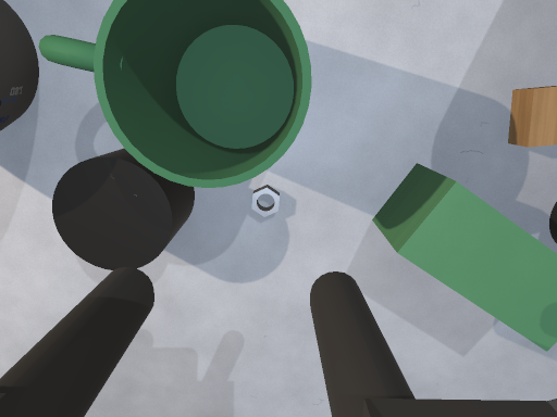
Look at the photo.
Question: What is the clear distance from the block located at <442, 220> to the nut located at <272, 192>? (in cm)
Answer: 5.9

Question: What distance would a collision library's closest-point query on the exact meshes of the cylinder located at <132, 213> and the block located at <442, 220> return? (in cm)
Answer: 11.1

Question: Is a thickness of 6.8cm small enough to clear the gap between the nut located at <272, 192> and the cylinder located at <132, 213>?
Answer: no

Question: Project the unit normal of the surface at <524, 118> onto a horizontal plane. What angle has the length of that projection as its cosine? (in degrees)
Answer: 1

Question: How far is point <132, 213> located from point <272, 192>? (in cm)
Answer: 7.8

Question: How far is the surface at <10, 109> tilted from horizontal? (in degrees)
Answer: 77

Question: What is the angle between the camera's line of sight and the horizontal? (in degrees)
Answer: 73

